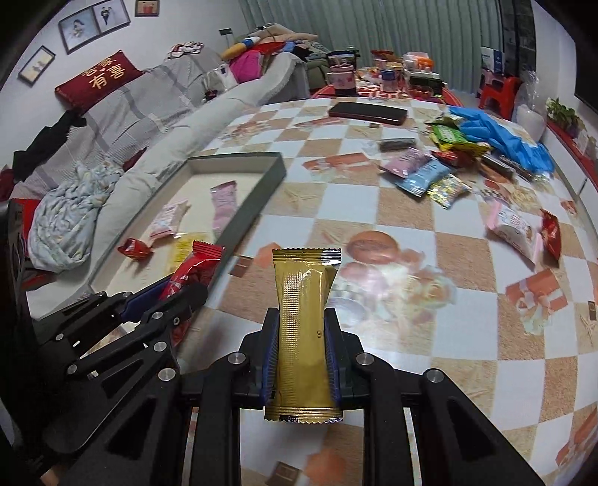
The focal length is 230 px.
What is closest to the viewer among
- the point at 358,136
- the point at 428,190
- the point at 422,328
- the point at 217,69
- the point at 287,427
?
the point at 287,427

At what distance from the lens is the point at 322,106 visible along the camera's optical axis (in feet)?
1.516

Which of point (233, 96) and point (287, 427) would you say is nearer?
point (287, 427)

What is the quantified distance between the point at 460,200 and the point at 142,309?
330 mm

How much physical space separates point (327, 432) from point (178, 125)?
144.5 centimetres

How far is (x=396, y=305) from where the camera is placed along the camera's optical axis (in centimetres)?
17.5

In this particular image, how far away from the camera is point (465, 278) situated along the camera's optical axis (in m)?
0.171

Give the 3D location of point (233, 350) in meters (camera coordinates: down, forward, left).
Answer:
(0.082, 0.182, 0.059)

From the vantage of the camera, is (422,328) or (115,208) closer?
(422,328)

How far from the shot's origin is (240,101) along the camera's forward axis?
122.1 cm

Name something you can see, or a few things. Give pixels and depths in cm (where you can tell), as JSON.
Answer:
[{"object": "gold snack packet", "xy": [305, 303], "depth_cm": 11.3}, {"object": "pale packet", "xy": [515, 228]}, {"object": "dark phone-like slab", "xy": [368, 111], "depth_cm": 38.6}]

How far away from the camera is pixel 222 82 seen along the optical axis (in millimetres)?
1319

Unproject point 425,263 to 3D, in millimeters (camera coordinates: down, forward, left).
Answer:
(7, 190, -114)

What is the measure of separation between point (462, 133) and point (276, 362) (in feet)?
1.459

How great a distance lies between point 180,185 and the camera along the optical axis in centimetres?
36.5

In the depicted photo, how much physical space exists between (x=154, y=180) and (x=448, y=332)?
43.83 inches

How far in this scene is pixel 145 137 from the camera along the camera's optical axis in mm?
1117

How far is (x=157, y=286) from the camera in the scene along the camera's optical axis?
0.453 ft
